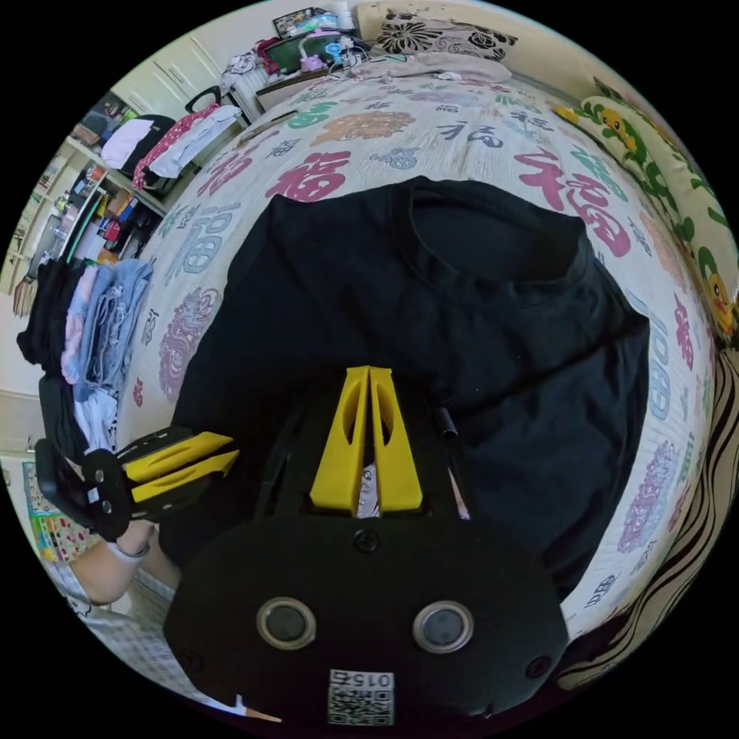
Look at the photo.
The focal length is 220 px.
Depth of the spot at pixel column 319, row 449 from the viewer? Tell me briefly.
The distance between the lens and the spot at pixel column 319, row 449 is 73 mm.
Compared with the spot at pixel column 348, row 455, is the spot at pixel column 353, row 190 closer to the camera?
No
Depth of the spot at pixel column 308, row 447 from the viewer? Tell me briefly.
From the lens, the spot at pixel column 308, row 447 is about 74 mm away.
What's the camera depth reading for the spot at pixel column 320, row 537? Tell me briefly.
The distance between the lens and the spot at pixel column 320, row 537 is 45 mm.
